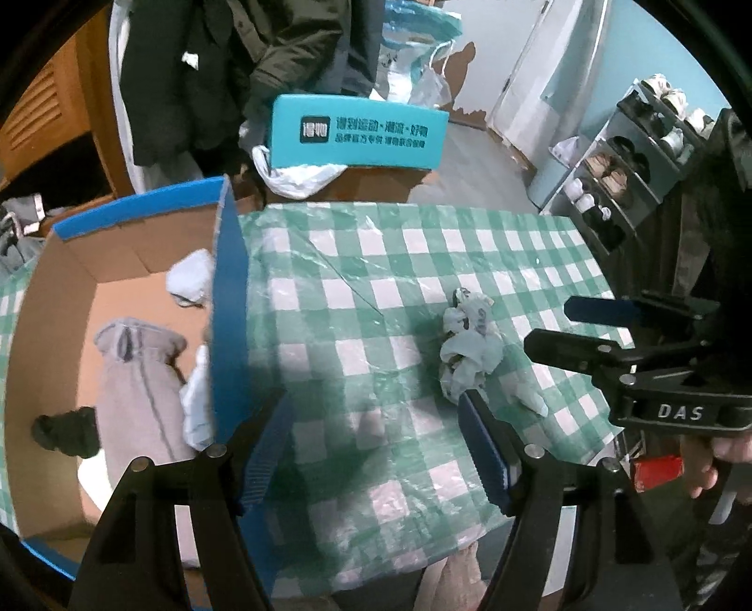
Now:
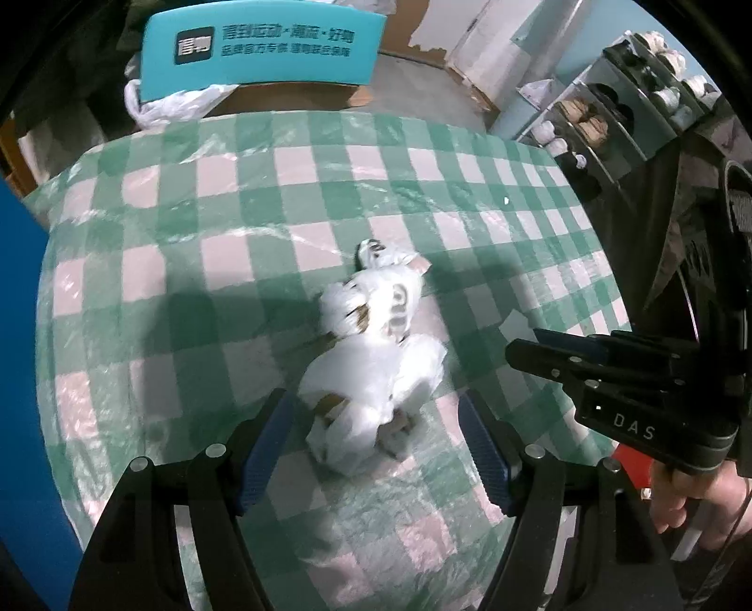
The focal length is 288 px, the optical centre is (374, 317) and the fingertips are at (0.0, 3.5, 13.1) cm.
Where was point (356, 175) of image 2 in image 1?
[449, 249]
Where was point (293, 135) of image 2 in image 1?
[412, 221]
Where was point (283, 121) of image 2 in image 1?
[405, 212]
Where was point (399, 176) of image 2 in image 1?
[472, 249]
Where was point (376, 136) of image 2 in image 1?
[457, 222]
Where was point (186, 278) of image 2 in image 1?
[366, 301]
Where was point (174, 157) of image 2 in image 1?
[342, 226]
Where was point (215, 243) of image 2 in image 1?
[379, 284]
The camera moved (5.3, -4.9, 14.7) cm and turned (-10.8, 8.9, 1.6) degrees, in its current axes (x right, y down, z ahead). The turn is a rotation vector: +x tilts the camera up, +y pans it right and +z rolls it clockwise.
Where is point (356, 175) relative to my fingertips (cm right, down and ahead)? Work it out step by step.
Match in image 1: (449, 249)
Lens distortion: too large to triangulate
Estimated depth ≈ 20.5 cm
Right of the camera ≈ -1.4 cm
Down from the camera ≈ -11.0 cm
From the fingertips = (right, down, depth) − fingertips = (-1.4, -11.0, 20.5) − (0.0, 3.5, 13.1) = (-1.4, -14.5, 7.4) cm
Between the fingers? no
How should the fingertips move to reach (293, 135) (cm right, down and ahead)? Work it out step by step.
Match in image 1: (412, 221)
Lens distortion: too large to triangulate
Estimated depth ≈ 18.5 cm
Right of the camera ≈ -6.3 cm
Down from the camera ≈ -14.1 cm
From the fingertips = (right, down, depth) − fingertips = (-6.3, -14.1, 18.5) − (0.0, 3.5, 13.1) = (-6.3, -17.6, 5.4) cm
Between the fingers? no
